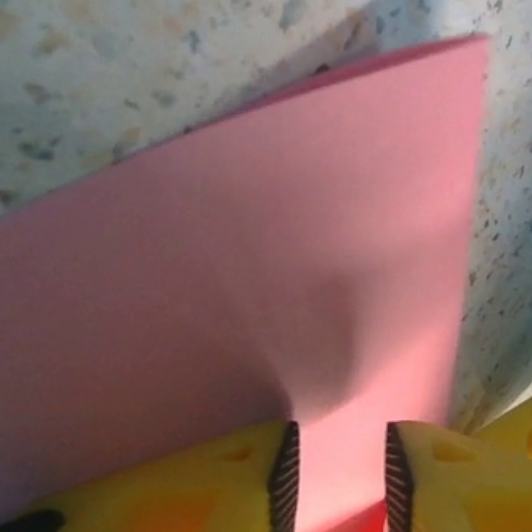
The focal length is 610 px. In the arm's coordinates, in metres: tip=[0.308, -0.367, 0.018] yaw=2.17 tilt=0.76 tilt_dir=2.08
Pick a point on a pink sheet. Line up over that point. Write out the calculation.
Pink sheet: at (264, 267)
Spot straight below the gripper: (317, 429)
Offset right in the image ≈ -0.009 m
Offset up in the image ≈ 0.035 m
Image right, in the arm's axes = (cos(yaw), sin(yaw)) = (cos(2.17), sin(2.17)) = (-0.564, 0.826)
Image up, in the arm's axes = (-sin(yaw), cos(yaw)) = (-0.826, -0.564)
Move = offset right · image right + offset up · image up = -0.009 · (-0.564, 0.826) + 0.035 · (-0.826, -0.564) = (-0.024, -0.027) m
Goal = tip + move = (0.308, -0.367) + (-0.024, -0.027) = (0.284, -0.394) m
Length of the move = √((-0.024)² + (-0.027)²) = 0.036 m
Lined up before moving (within 0.02 m)? 0.036 ≥ 0.02, so no
